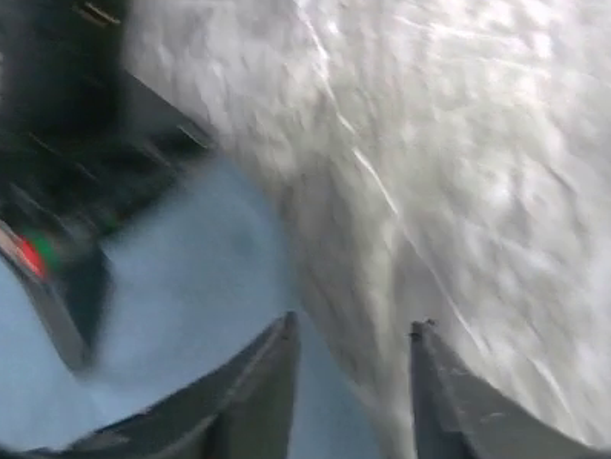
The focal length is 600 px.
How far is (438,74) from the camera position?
0.766 ft

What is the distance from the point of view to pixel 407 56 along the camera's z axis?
0.239 metres

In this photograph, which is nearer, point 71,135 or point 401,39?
point 71,135

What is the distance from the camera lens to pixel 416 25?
24.0 centimetres

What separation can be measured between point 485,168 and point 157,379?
0.157 m

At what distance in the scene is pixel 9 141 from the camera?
181mm

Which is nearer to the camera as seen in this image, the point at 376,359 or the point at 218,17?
the point at 376,359

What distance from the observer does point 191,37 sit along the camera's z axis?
0.275 meters

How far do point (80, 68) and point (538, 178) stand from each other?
0.503 ft

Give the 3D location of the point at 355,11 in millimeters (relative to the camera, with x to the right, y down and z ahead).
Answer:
(21, -89, 250)

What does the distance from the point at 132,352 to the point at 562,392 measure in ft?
0.557

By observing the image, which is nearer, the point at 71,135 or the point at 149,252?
the point at 71,135

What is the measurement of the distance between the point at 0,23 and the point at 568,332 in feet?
0.633

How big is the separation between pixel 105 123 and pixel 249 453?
5.04 inches

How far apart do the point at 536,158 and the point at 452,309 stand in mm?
64

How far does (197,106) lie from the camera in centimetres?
26.9

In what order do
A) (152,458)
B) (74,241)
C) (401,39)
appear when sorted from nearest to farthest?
(152,458), (74,241), (401,39)

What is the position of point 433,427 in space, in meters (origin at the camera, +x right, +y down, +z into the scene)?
(0.020, 0.032, 0.092)

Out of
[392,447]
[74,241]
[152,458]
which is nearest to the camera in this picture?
[152,458]

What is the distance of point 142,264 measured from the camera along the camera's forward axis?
249 mm

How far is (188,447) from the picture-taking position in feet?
0.241

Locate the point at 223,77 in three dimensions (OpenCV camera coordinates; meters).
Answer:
(-0.034, -0.065, 0.266)

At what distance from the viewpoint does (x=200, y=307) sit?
0.816 feet
